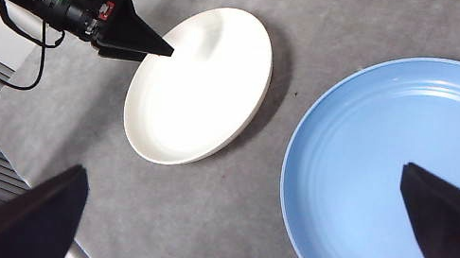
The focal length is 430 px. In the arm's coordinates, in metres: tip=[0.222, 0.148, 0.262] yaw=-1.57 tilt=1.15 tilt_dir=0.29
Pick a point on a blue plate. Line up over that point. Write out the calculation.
Blue plate: pixel (443, 114)
Spot straight below the gripper: below the picture
Gap right in the picture ≈ 0.046 m
Gap up in the picture ≈ 0.137 m
Picture right, in the arm's axes = (cos(yaw), sin(yaw)) = (cos(-1.57), sin(-1.57)) = (0.001, -1.000)
Picture up, in the arm's axes = (-sin(yaw), cos(yaw)) = (1.000, 0.001)
Move = gap right × picture right + gap up × picture up = 0.046 × (0.001, -1.000) + 0.137 × (1.000, 0.001) = (0.137, -0.046) m
Goal = tip + move = (0.222, 0.148) + (0.137, -0.046) = (0.359, 0.102) m
Length of the move = √(0.137² + (-0.046)²) = 0.145 m
Lined up to begin with (within 0.02 m)? 0.145 ≥ 0.02, so no
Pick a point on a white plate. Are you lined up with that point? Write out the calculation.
White plate: pixel (193, 99)
Spot straight below the gripper: below the picture
Gap right in the picture ≈ -0.195 m
Gap up in the picture ≈ 0.232 m
Picture right, in the arm's axes = (cos(yaw), sin(yaw)) = (cos(-1.57), sin(-1.57)) = (0.001, -1.000)
Picture up, in the arm's axes = (-sin(yaw), cos(yaw)) = (1.000, 0.001)
Move = gap right × picture right + gap up × picture up = -0.195 × (0.001, -1.000) + 0.232 × (1.000, 0.001) = (0.232, 0.195) m
Goal = tip + move = (0.222, 0.148) + (0.232, 0.195) = (0.454, 0.343) m
Length of the move = √(0.232² + 0.195²) = 0.303 m
Lined up (within 0.02 m)? 0.303 ≥ 0.02, so no
